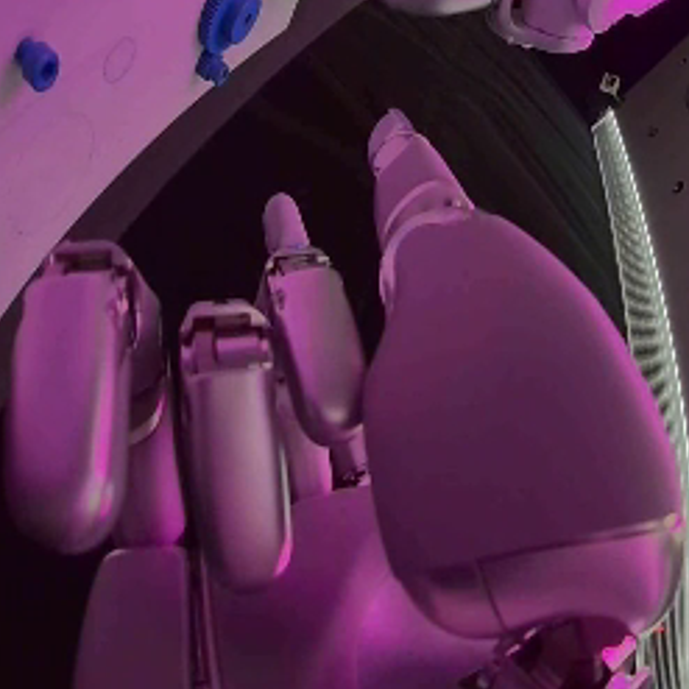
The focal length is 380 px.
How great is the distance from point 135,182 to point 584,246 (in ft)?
6.219

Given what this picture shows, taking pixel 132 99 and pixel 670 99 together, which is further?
pixel 670 99

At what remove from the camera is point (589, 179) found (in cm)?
188.7

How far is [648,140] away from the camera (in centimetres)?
176.7

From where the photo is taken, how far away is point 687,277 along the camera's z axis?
49.62 inches

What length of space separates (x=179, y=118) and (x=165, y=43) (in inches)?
4.33

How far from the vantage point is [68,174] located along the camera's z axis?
0.581 ft

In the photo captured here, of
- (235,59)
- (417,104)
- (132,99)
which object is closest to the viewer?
(132,99)

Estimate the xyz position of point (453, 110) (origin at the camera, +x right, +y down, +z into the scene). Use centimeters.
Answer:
(44.3, -77.1, 137.4)

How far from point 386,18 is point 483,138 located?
60.0cm

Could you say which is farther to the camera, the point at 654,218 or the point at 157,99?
the point at 654,218

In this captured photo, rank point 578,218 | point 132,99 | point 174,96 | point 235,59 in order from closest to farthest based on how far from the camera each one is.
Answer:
1. point 132,99
2. point 174,96
3. point 235,59
4. point 578,218

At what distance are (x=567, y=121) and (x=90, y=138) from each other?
8.881 ft

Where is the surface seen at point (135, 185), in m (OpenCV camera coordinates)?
(-0.185, -0.103, 0.289)

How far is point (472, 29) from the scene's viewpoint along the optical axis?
177.0 centimetres

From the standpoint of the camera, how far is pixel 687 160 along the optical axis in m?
1.438

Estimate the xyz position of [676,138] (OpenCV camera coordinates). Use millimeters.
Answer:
(2019, -939, 1553)

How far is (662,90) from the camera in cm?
177.3

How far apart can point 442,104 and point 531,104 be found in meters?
0.892

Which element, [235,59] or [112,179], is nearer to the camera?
[112,179]

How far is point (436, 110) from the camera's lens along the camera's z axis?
131.9 centimetres

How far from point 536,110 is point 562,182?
1.440ft

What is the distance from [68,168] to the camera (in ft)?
0.572
